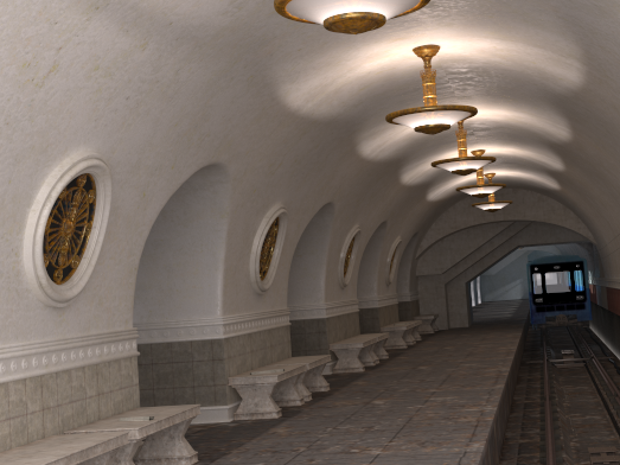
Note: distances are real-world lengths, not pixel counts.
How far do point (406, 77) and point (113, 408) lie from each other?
18.8 ft

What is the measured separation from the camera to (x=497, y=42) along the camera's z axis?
10.9m

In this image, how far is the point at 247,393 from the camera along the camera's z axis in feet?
41.1

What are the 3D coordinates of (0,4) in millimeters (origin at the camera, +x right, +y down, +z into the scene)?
(-1766, -1307, 6093)

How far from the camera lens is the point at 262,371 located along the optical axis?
12776 mm

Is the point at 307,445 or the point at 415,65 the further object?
the point at 415,65

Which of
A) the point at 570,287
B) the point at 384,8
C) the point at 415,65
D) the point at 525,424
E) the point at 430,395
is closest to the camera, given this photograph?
the point at 384,8

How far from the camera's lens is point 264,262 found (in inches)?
558

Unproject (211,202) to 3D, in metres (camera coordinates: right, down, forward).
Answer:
(-1.12, -0.35, 12.05)

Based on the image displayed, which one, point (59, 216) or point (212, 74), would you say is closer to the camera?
point (59, 216)

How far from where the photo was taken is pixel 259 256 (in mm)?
13583

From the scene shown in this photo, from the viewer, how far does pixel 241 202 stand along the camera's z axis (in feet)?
40.8

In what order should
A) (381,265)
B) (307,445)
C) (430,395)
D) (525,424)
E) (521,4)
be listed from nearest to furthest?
1. (521,4)
2. (307,445)
3. (430,395)
4. (525,424)
5. (381,265)

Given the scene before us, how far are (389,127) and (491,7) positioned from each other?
6.09 metres

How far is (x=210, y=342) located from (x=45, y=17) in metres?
6.52

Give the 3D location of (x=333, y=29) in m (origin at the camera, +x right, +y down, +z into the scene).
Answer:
(0.15, -1.29, 6.66)

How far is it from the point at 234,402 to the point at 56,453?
18.8 ft

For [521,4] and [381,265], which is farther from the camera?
[381,265]

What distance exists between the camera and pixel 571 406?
2032 cm

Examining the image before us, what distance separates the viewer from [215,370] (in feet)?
40.9

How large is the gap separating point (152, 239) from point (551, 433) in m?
6.91

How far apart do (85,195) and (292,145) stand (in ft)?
15.8

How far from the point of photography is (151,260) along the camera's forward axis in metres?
12.6
